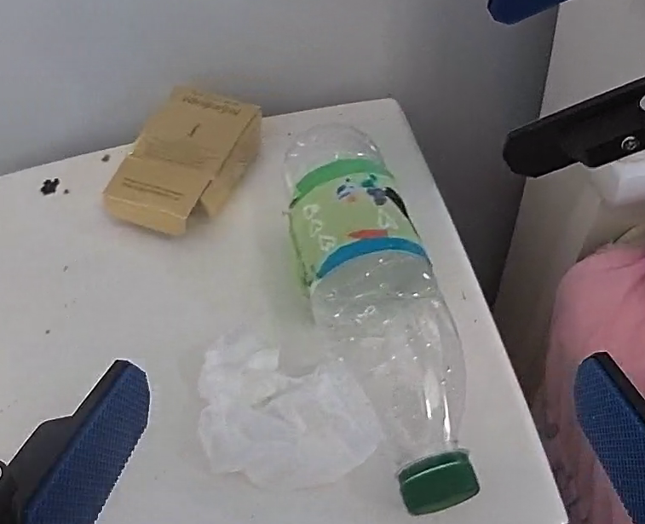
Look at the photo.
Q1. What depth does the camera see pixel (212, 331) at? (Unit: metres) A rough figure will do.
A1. 0.30

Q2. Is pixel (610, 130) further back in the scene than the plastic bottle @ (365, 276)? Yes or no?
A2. no

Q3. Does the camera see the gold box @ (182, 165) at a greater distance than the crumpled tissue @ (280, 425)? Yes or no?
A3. yes

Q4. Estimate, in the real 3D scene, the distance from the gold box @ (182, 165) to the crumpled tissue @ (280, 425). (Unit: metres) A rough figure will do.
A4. 0.19

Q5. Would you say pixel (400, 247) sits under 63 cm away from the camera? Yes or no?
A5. yes

